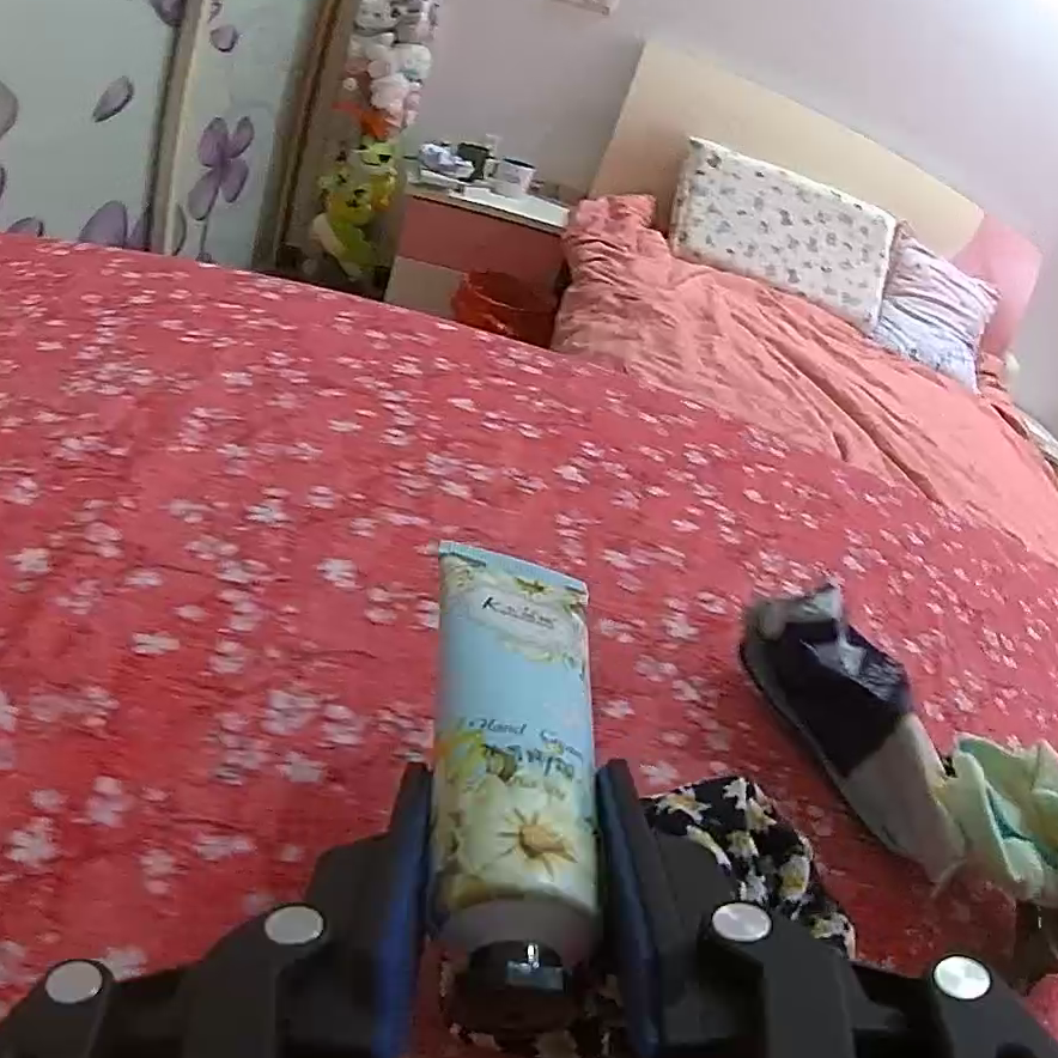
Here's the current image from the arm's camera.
If the robot picked up the light-blue hand-cream tube seen at (514, 771), it would carry it to the red flower-print cloth seen at (1, 593) by moving it to the left in the frame.
the depth move for the red flower-print cloth seen at (1, 593) to reach the light-blue hand-cream tube seen at (514, 771), relative to the camera, is closer
Vertical direction of the light-blue hand-cream tube seen at (514, 771) from the red flower-print cloth seen at (1, 593) in the frame: down
